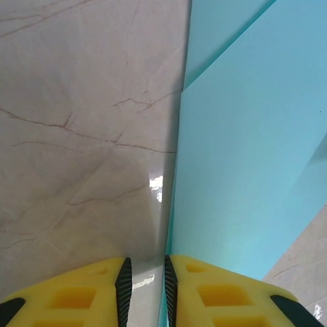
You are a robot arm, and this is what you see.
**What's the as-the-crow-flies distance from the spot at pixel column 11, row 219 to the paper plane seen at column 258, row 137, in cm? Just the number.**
8

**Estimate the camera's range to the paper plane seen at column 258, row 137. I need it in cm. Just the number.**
10

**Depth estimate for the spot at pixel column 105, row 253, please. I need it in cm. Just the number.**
9

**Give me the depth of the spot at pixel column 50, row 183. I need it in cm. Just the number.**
7

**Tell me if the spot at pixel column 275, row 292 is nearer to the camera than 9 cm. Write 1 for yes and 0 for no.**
1

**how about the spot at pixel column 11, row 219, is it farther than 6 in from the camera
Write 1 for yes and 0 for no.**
0

